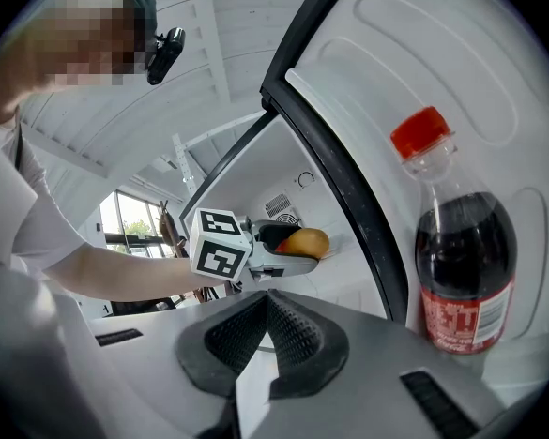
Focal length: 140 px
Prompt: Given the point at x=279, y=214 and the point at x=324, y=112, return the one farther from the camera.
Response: point at x=279, y=214

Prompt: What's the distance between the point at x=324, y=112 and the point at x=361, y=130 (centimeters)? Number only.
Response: 3.6

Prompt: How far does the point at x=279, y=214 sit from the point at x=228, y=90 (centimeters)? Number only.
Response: 172.8

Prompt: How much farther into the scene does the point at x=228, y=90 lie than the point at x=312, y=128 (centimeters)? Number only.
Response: 111.0

